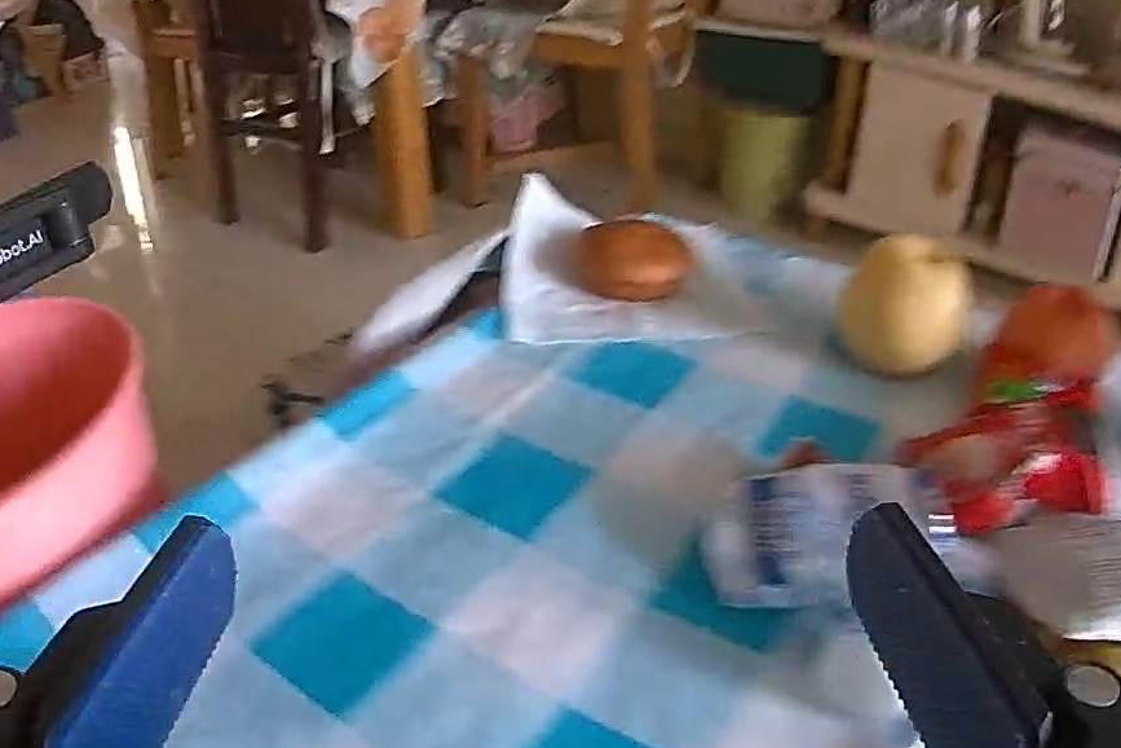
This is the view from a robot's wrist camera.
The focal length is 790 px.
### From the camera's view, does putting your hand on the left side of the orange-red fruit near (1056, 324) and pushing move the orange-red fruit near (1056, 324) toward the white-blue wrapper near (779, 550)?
no

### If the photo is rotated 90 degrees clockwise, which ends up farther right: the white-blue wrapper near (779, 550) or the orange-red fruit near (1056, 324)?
the orange-red fruit

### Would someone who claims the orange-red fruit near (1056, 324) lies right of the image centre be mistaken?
no

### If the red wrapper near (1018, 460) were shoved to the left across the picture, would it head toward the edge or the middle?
the middle

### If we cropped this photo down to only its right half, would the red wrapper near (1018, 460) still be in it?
yes

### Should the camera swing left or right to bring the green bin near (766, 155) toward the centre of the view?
right

